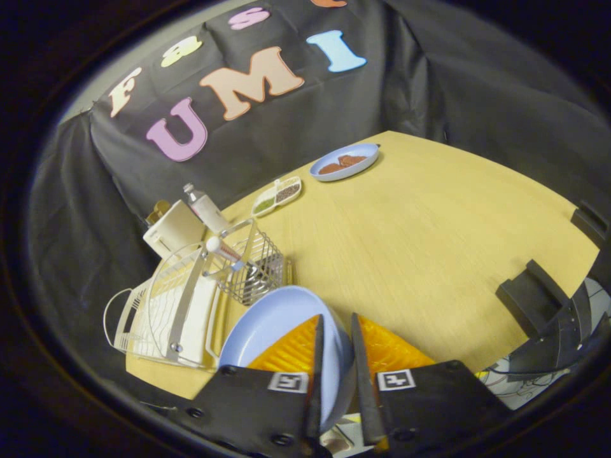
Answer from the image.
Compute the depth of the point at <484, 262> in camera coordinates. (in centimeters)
Roughly 17.2 centimeters.
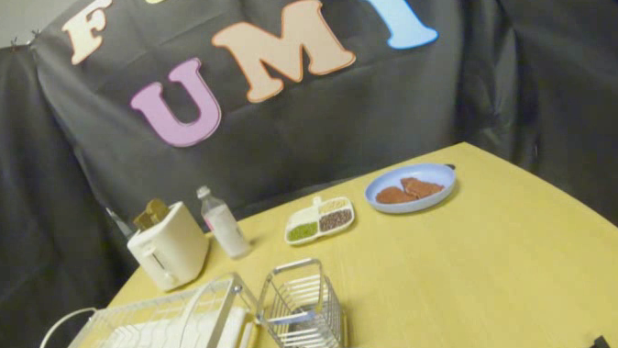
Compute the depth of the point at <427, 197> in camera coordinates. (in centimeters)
Roughly 55.6 centimeters.
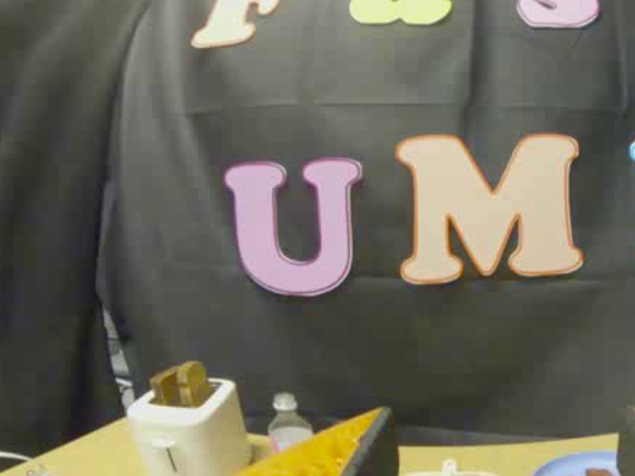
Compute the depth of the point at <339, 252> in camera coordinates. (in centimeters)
Roughly 95.2 centimeters.
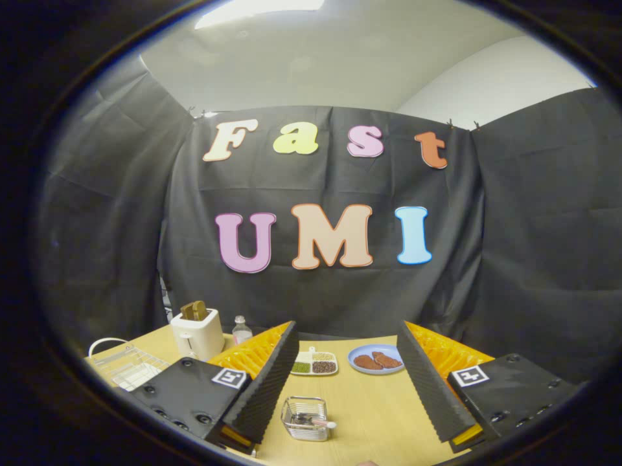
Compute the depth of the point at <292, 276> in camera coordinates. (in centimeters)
Roughly 91.5 centimeters.
